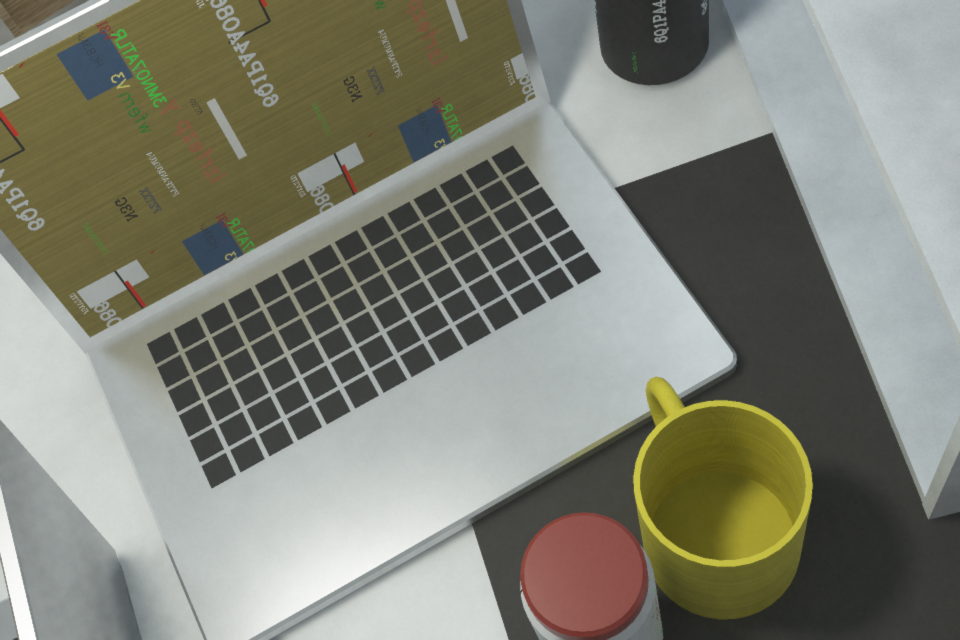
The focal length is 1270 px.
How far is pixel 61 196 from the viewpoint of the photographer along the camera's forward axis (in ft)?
2.352

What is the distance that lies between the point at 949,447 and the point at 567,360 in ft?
0.732

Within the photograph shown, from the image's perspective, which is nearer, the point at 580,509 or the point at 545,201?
the point at 580,509

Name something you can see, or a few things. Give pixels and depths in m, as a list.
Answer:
- laptop (330, 277): 0.792 m
- mug (720, 503): 0.694 m

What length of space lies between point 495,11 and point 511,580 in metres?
0.335

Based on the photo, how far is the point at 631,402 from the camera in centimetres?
72.1

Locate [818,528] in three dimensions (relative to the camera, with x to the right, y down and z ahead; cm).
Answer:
(18.2, 11.2, 68.3)

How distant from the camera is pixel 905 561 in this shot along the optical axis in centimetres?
66.7

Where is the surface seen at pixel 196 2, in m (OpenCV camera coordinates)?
(-0.151, -0.169, 0.675)

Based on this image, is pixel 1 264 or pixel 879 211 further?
pixel 1 264

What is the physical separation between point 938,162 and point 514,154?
29.7cm

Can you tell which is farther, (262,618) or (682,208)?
(682,208)

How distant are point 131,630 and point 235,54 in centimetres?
32.3

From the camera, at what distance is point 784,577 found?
640 millimetres

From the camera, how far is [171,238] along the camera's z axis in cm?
76.9

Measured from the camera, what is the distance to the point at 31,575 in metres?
0.538

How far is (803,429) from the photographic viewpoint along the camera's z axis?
0.710m

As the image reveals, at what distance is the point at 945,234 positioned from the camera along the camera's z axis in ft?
1.863
